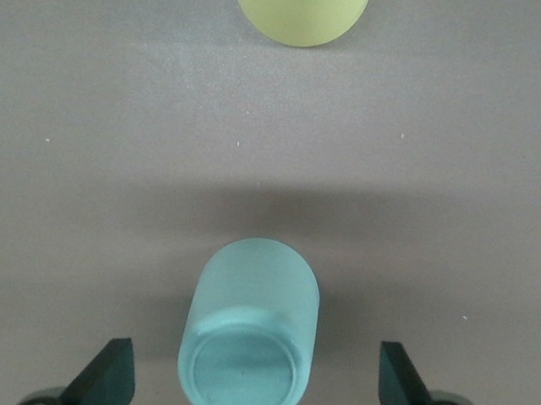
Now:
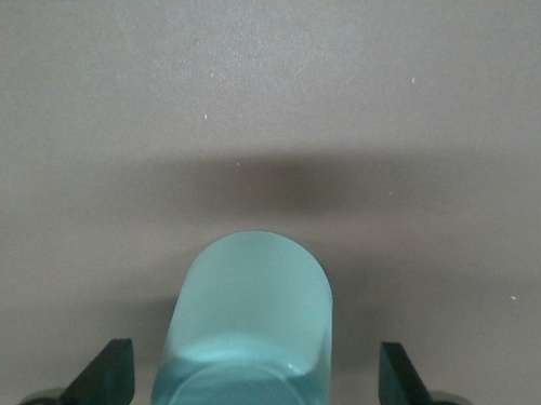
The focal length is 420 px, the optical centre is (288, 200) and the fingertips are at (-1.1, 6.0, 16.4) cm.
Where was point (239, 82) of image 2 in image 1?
[268, 120]
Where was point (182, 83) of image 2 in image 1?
[223, 116]
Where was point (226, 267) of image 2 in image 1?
[239, 263]
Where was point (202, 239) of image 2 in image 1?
[220, 241]
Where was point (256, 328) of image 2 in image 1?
[261, 306]
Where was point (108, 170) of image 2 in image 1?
[154, 176]
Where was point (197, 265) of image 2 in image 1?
[214, 260]
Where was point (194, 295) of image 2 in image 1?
[211, 281]
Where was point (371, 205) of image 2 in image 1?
[359, 230]
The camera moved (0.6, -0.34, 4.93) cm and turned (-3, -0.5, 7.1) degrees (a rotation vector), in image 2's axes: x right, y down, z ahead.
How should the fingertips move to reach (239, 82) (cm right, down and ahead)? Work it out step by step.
In image 1: (268, 120)
Lens distortion: small
With the camera's turn undone = (268, 120) rotated by (3, 0.5, -7.1) degrees = (260, 100)
Parallax in x = 260 - 239 = 21 px
Pixels from centre = 260 - 288 = -28 px
Depth = (focal length · move right - pixels from centre · move ahead) / parallax = (420 · 0.6 - (-28) · 4.93) / 21 = (252 - (-138.04)) / 21 = 390.04 / 21 = 18.6 cm
Right of the camera = (x - centre x) · depth / focal length = (239 - 288) · 18.6 / 420 = -2.2 cm
Down from the camera = (y - centre y) · depth / focal length = (82 - 200) · 18.6 / 420 = -5.2 cm
Offset = (right, down, depth) - fingertips = (-2.2, -5.2, 18.6) - (-1.1, 6.0, 16.4) = (-1.1, -11.2, 2.2) cm
Between the fingers? no
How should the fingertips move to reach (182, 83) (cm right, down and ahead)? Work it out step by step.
In image 1: (223, 116)
Lens distortion: small
With the camera's turn undone = (223, 116) rotated by (3, 0.5, -7.1) degrees = (215, 102)
Parallax in x = 215 - 182 = 33 px
Pixels from centre = 215 - 288 = -73 px
Depth = (focal length · move right - pixels from centre · move ahead) / parallax = (420 · 0.6 - (-73) · 4.93) / 33 = (252 - (-359.89)) / 33 = 611.89 / 33 = 18.5 cm
Right of the camera = (x - centre x) · depth / focal length = (182 - 288) · 18.5 / 420 = -4.7 cm
Down from the camera = (y - centre y) · depth / focal length = (83 - 200) · 18.5 / 420 = -5.2 cm
Offset = (right, down, depth) - fingertips = (-4.7, -5.2, 18.5) - (-1.1, 6.0, 16.4) = (-3.6, -11.2, 2.1) cm
Between the fingers? no
